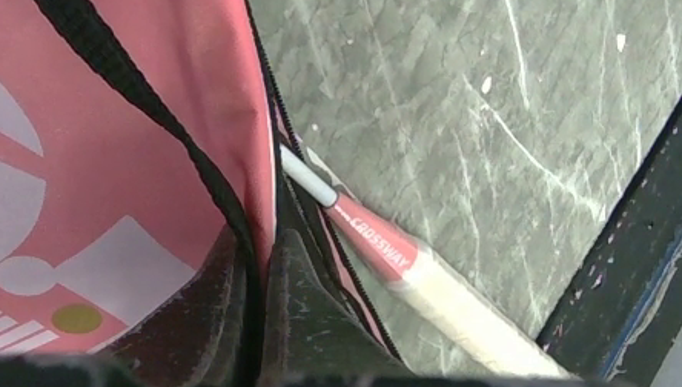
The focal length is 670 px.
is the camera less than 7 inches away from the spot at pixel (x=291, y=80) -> no
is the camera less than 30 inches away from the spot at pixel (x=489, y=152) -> yes
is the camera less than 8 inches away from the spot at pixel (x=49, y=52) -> yes
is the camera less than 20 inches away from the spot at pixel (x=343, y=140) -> yes
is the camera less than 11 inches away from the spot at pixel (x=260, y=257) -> yes
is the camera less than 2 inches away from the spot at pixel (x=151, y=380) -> no
